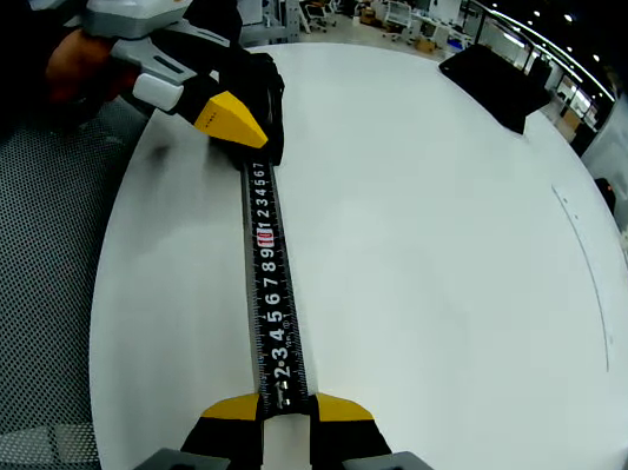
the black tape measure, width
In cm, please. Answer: 2.3
